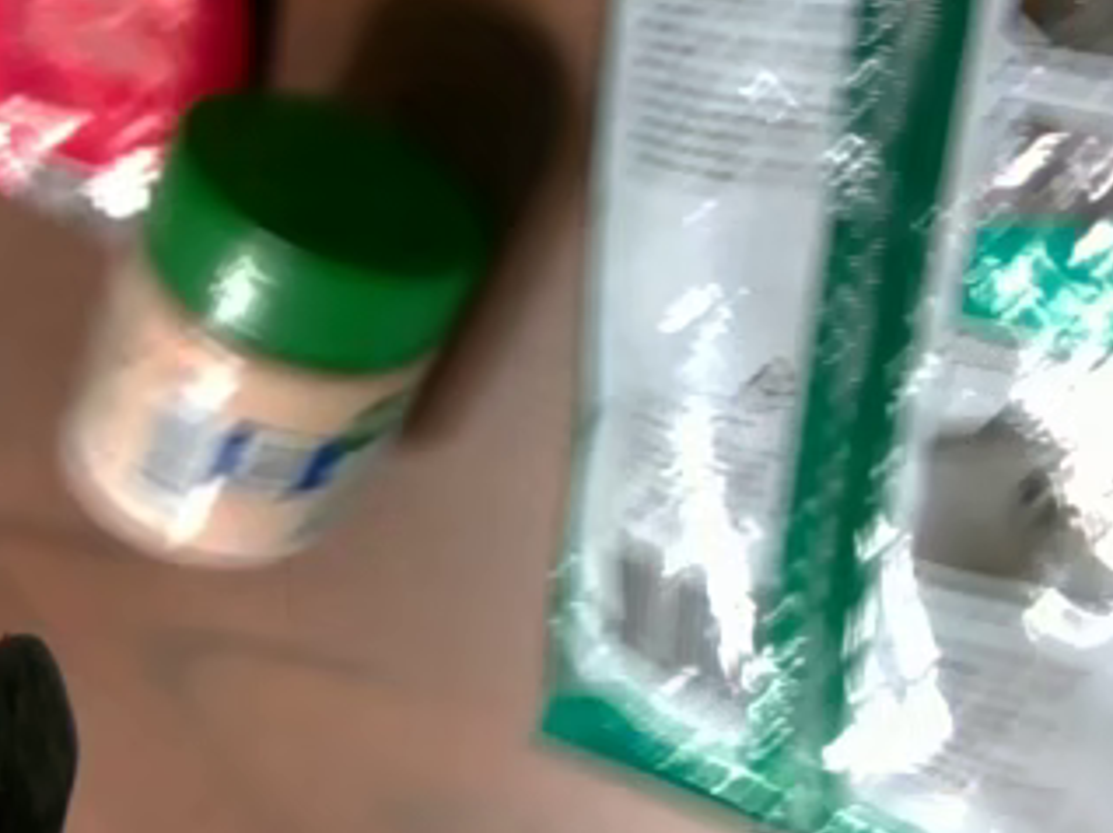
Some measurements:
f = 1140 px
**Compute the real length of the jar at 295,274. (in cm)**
10.0 cm

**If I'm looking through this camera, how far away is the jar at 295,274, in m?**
0.206 m

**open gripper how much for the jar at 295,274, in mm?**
63 mm

